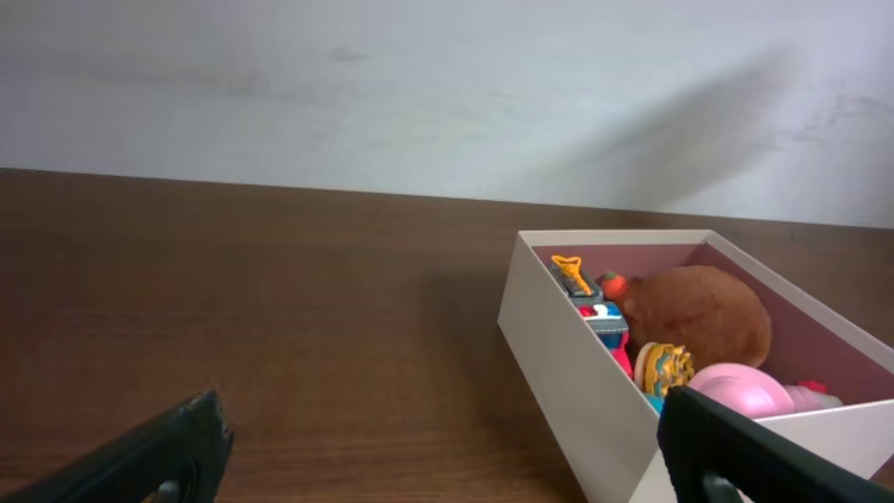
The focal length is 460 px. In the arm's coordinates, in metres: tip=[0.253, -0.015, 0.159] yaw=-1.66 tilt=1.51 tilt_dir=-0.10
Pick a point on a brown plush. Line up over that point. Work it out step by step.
Brown plush: at (690, 306)
Going straight down, the gripper lands: below the picture
Gap right in the picture ≈ 0.195 m
Gap up in the picture ≈ 0.205 m
Picture right, in the arm's axes = (cos(yaw), sin(yaw)) = (cos(-1.66), sin(-1.66)) = (-0.089, -0.996)
Picture up, in the arm's axes = (-sin(yaw), cos(yaw)) = (0.996, -0.089)
Move = gap right × picture right + gap up × picture up = 0.195 × (-0.089, -0.996) + 0.205 × (0.996, -0.089) = (0.187, -0.212) m
Goal = tip + move = (0.253, -0.015) + (0.187, -0.212) = (0.440, -0.227) m
Distance to move = √(0.187² + (-0.212)²) = 0.283 m
Already lined up (within 0.02 m)? 0.283 ≥ 0.02, so no
